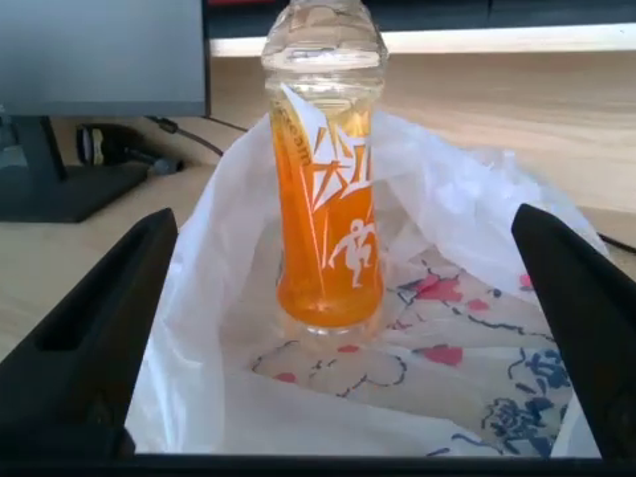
In camera coordinates, the bag at 451,225 has a depth of 344 millimetres.
In camera coordinates, the bottle at 327,199 has a depth of 230 millimetres.
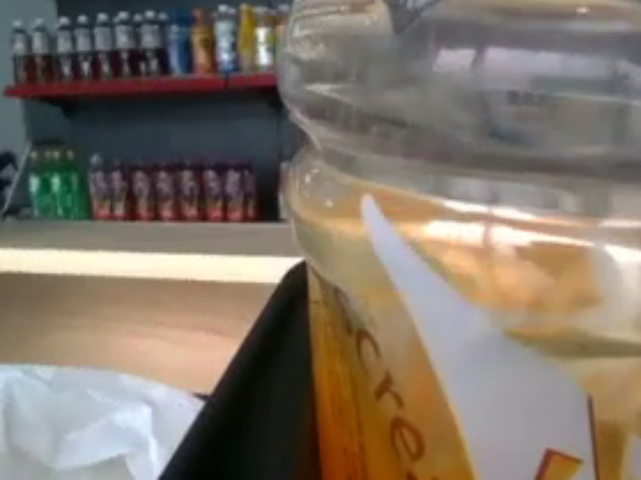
In camera coordinates, the spot at 12,403 has a depth of 473 millimetres.
In camera coordinates, the spot at 189,171 has a depth of 2133 millimetres.
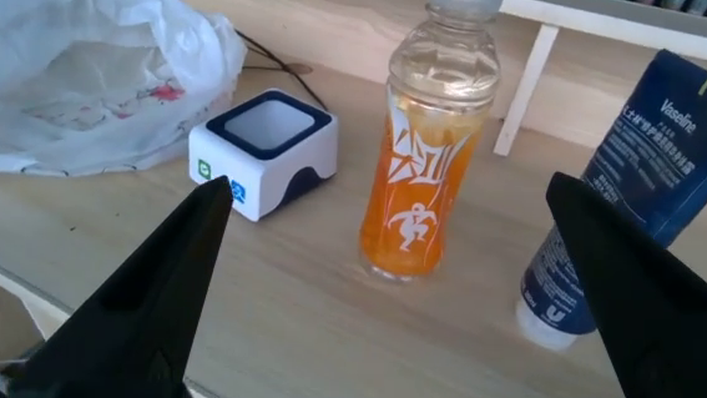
In camera coordinates, the spot at 267,359 has a depth of 264 millimetres.
In camera coordinates, the spot at 207,232 has a depth of 99 millimetres.
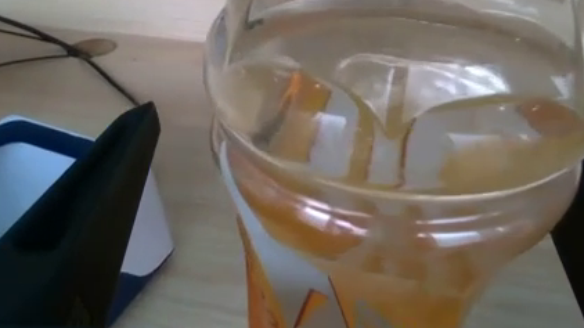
In camera coordinates, the spot at 202,276 has a depth of 243 millimetres.
In camera coordinates, the spot at 2,50 has a depth of 462 millimetres.
